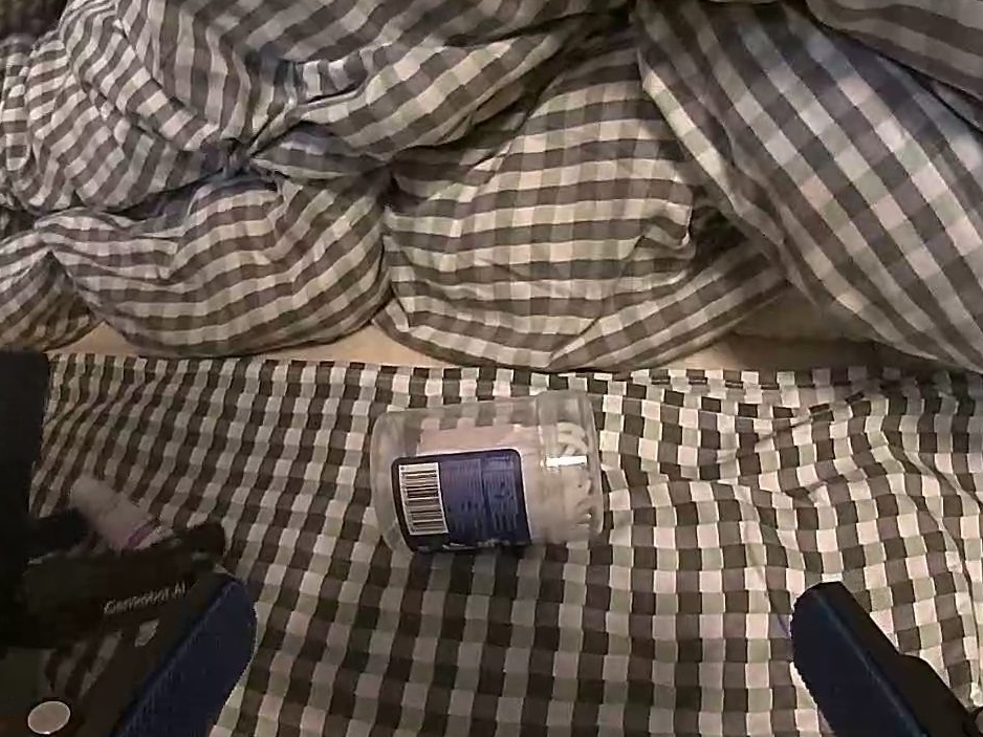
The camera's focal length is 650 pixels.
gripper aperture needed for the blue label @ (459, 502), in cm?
About 4.9 centimeters, judging by the image.
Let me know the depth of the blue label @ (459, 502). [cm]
Maybe 24.2 centimeters.
